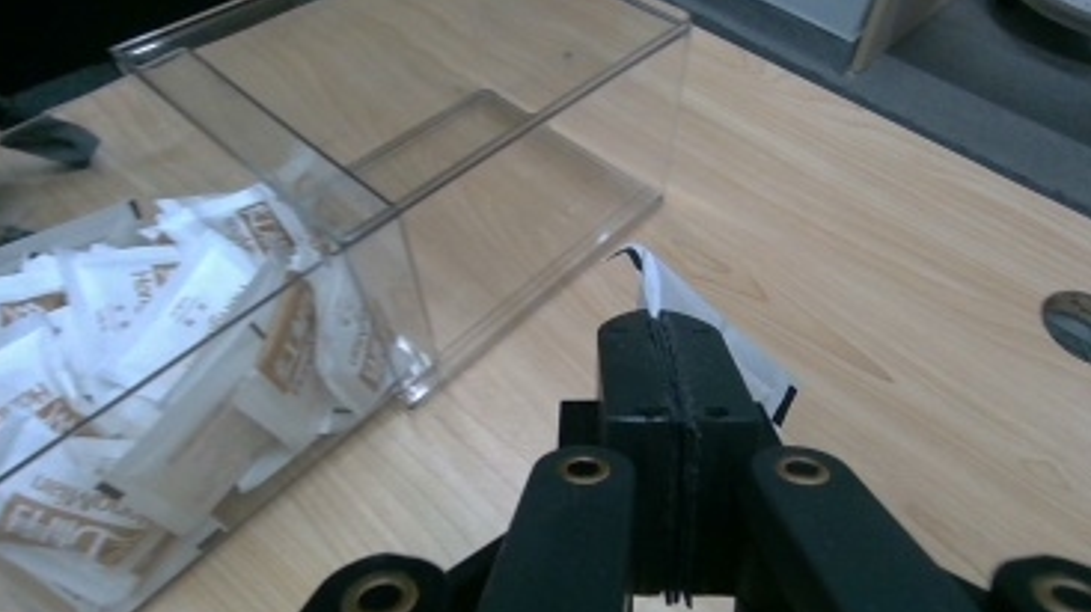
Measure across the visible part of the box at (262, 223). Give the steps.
Real span ≈ 18.3 cm
Opposite edges: (131, 42), (396, 408)
Span in pixels = √((396 - 131)² + (408 - 42)²) = 452 px
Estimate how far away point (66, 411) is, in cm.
21.5
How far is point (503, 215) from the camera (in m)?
0.262
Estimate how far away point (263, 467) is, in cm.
24.7
